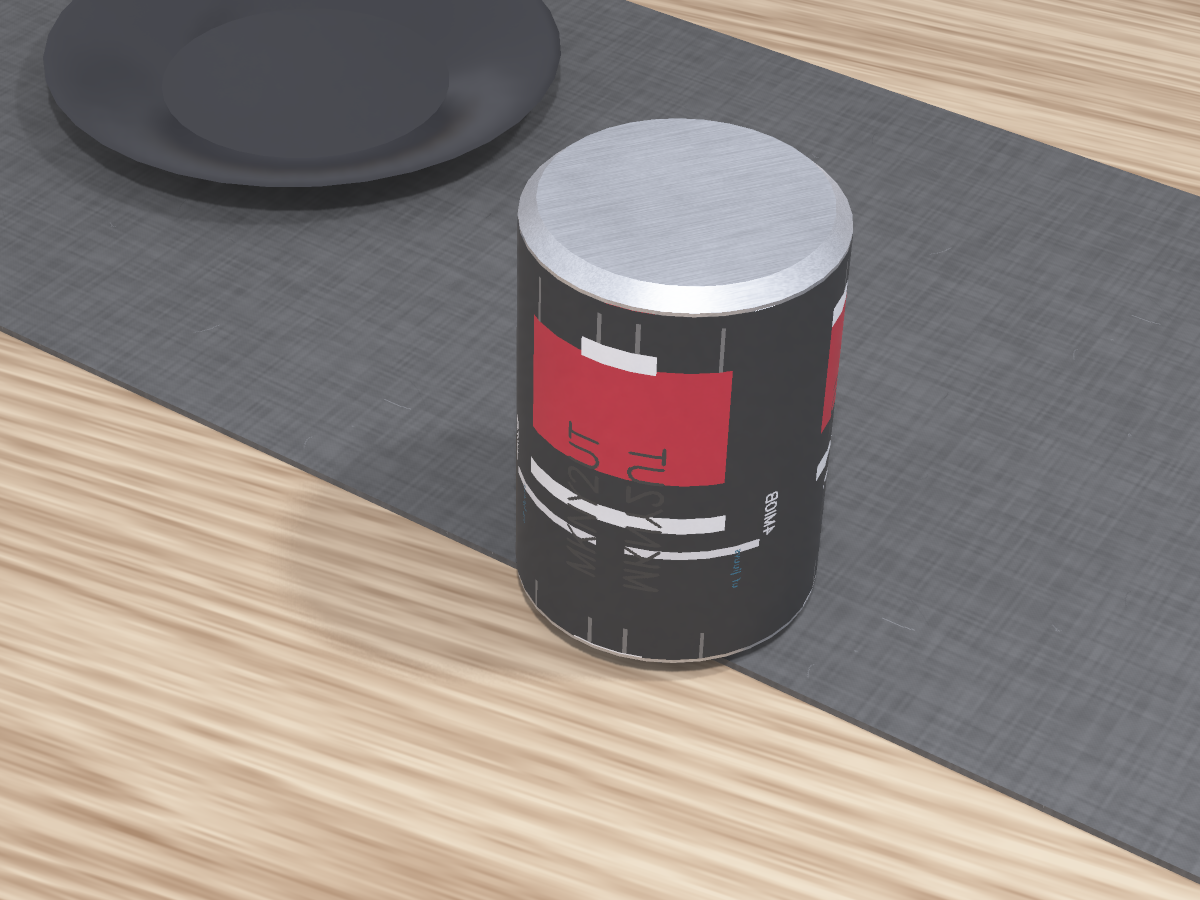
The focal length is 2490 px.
| less depth (the can @ (x=676, y=385) vs the plate @ (x=299, y=82)) | can |
| sensor-to-surface at (x=854, y=299) distance (mm) | 707 |
| the can @ (x=676, y=385) → the plate @ (x=299, y=82) length (mm) | 290 |
| sensor-to-surface at (x=765, y=128) distance (mm) | 776 |
